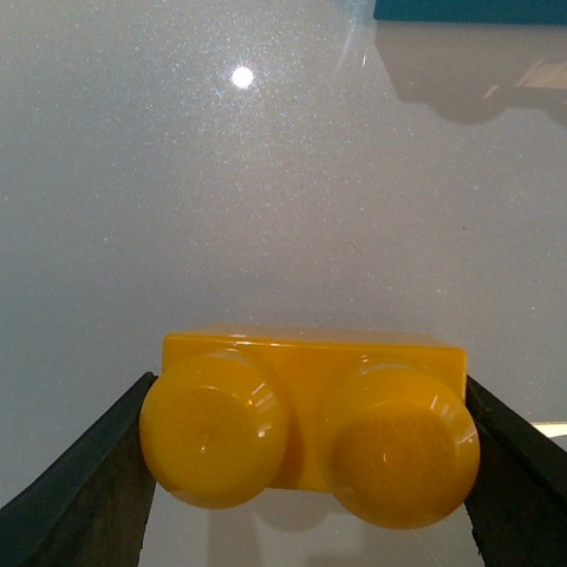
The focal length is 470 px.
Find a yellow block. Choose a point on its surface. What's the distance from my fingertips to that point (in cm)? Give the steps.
Where the fingertips would meet: at (301, 389), depth: about 10.2 cm
Yellow block: at (357, 416), depth: about 7.4 cm
Ahead = object depth - fingertip depth = 7.4 - 10.2 = -2.8 cm
Right of the fingertips: about 0.6 cm
Down from the fingertips: about -0.2 cm
Distance = sqrt(ahead^2 + right^2 + down^2) = sqrt((-2.8)^2 + 0.6^2 + (-0.2)^2) = 2.9 cm
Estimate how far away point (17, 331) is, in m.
0.15
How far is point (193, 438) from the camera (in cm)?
7.7
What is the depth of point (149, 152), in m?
0.14
